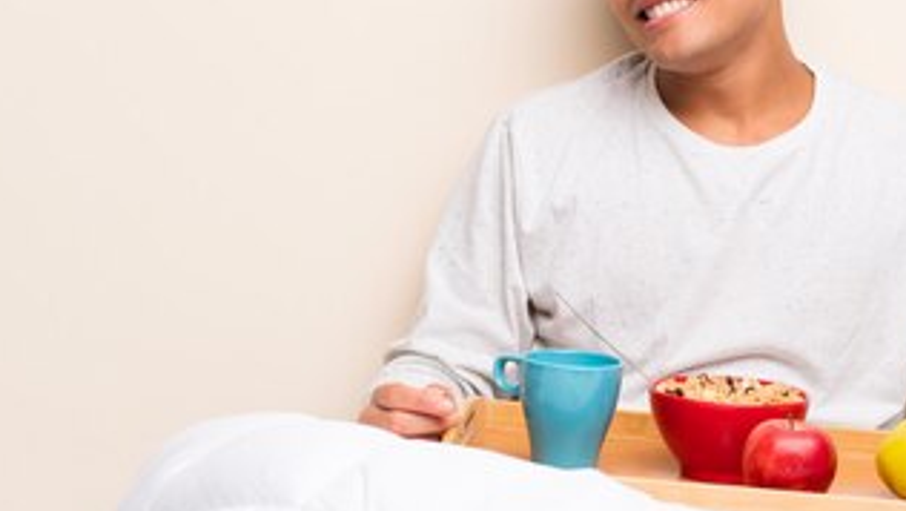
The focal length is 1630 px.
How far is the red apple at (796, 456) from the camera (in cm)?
142.6
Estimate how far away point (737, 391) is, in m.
1.535
